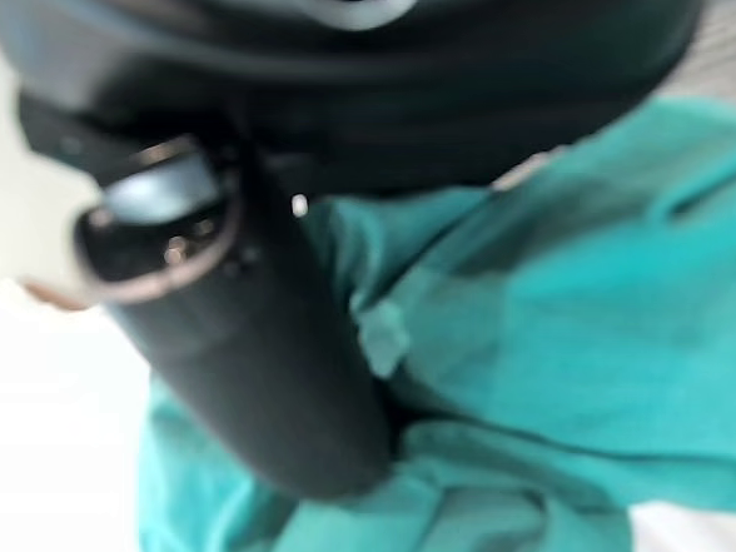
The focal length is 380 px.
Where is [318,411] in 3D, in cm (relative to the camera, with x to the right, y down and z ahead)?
(-1.0, 2.7, 7.6)

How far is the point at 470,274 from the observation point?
3.40 inches

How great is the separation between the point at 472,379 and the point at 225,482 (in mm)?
67

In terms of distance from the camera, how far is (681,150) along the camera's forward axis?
0.079 metres

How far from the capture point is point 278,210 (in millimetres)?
63

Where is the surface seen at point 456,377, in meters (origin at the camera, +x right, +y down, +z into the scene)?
(0.021, 0.024, 0.088)

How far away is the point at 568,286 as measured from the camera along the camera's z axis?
82 mm

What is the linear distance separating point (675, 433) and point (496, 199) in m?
0.063

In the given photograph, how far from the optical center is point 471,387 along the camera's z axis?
0.288 feet

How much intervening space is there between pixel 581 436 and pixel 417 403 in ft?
0.122

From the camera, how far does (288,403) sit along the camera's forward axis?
0.238 ft

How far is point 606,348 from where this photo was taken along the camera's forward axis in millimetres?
81

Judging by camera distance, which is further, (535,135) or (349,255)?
(349,255)

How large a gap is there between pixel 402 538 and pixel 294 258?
0.235ft

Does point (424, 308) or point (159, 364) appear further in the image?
point (424, 308)

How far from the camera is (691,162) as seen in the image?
77mm

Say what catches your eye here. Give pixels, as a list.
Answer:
- teal garment (580, 336)
